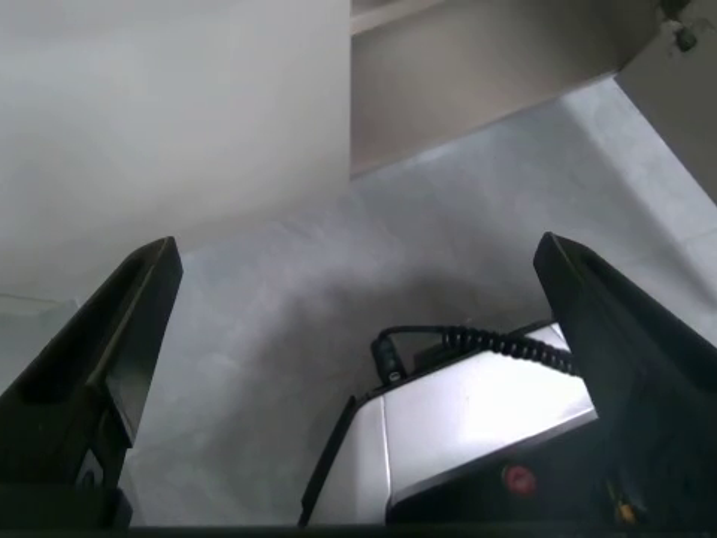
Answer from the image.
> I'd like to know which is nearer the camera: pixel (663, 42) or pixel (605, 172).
pixel (663, 42)
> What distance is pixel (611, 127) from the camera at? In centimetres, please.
76.4
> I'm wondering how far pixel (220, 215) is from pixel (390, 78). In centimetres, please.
29.3
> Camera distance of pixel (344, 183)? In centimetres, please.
62.4
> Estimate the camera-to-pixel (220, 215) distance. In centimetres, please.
56.2
